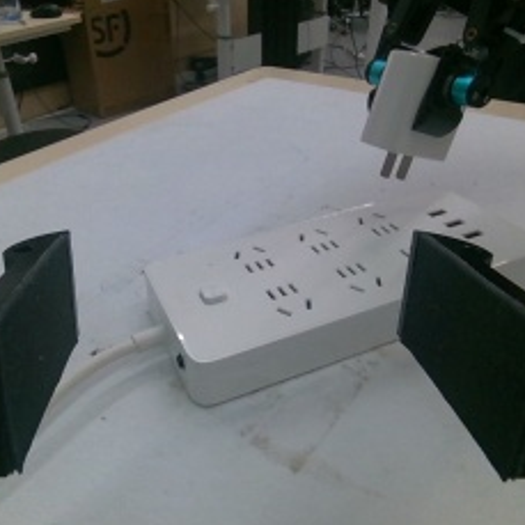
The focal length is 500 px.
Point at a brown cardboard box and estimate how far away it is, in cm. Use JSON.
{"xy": [115, 46], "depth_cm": 256.9}
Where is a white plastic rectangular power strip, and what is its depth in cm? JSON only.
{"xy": [273, 303], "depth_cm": 24.9}
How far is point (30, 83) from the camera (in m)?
2.597
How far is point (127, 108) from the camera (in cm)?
276.9
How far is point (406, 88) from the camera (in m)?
0.249
